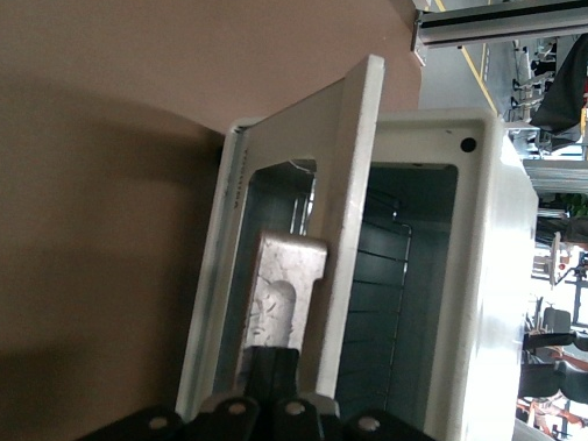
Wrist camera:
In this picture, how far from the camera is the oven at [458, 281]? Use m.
0.213 m

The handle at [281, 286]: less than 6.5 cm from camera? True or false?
False

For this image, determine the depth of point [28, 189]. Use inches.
9.3 in

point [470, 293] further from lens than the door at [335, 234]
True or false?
True

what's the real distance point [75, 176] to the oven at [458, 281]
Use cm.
21.5 cm

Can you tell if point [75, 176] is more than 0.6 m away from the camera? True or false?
False

